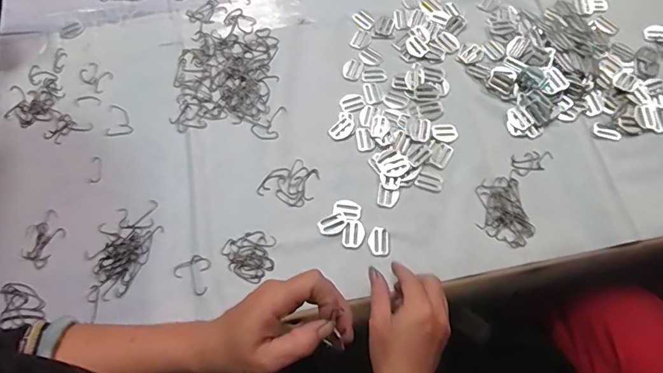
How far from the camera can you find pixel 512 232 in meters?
0.507

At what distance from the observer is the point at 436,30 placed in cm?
61.3

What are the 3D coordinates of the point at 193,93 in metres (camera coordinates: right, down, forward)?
(-0.184, -0.124, 0.597)

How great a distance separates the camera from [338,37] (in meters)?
0.618

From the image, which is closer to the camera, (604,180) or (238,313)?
(238,313)

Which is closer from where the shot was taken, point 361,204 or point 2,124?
point 361,204

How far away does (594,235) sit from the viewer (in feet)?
1.636

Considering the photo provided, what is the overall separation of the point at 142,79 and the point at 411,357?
0.487 metres

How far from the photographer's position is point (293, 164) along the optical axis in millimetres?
549

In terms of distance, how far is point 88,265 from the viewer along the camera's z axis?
516 mm

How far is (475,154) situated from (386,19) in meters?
0.231

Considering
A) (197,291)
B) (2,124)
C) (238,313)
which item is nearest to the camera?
(238,313)

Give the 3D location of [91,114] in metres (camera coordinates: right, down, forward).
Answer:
(-0.316, -0.095, 0.590)

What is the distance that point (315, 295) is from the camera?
0.336 metres

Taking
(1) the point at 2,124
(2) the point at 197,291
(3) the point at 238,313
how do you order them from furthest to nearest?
(1) the point at 2,124
(2) the point at 197,291
(3) the point at 238,313

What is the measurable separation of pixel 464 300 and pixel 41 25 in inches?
27.29

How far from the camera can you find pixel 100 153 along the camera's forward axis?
0.569 m

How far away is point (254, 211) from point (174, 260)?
10.6cm

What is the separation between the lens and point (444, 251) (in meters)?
0.501

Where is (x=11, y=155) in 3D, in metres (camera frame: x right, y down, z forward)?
(-0.410, -0.040, 0.574)

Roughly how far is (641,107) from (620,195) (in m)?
0.125

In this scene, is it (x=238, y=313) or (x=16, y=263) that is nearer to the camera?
(x=238, y=313)

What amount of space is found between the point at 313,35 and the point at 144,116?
0.252m
